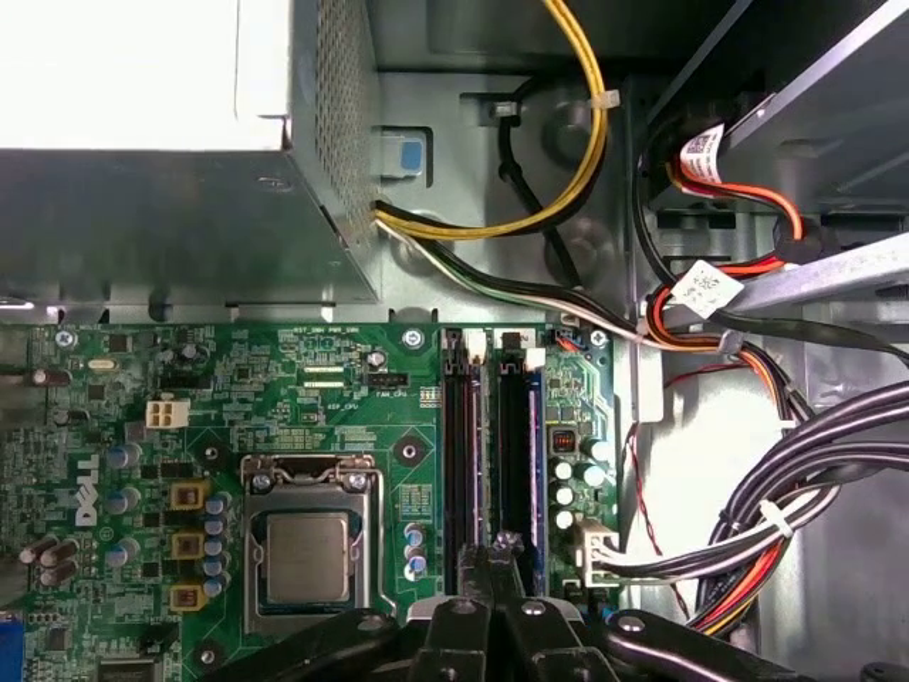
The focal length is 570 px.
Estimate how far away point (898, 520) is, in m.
0.244
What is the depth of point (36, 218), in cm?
10.9
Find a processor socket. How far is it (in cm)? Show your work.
Position in the image: (306, 556)
Edges: (246, 545), (372, 543)
Span in the image = √((372 - 246)² + (545 - 543)²) = 126 px
Physical span ≈ 4.7 cm
Depth = focal length · physical span / span in the image = 570 · 4.7 / 126 = 21.3 cm
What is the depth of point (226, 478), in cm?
21.4
